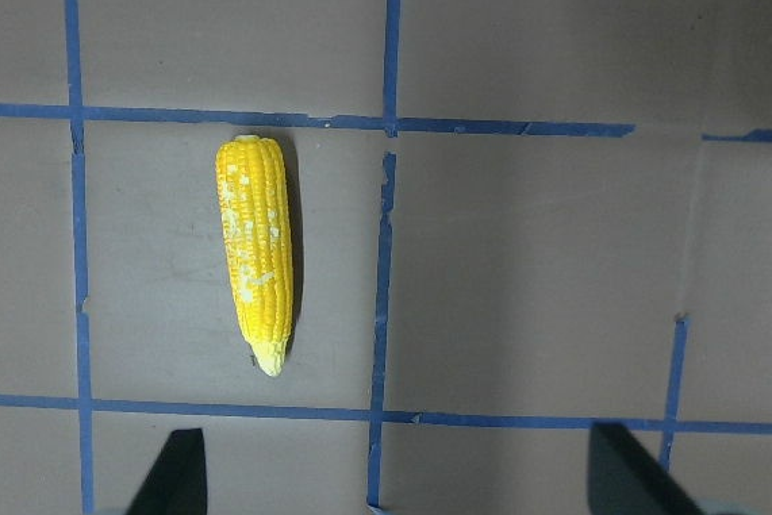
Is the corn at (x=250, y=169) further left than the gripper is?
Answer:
Yes.
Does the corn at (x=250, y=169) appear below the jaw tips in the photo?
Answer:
No.
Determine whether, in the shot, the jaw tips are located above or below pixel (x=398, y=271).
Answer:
Below.
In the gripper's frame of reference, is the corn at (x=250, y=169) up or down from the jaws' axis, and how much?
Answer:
58 mm up.
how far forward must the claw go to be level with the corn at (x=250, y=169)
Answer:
~281 mm.
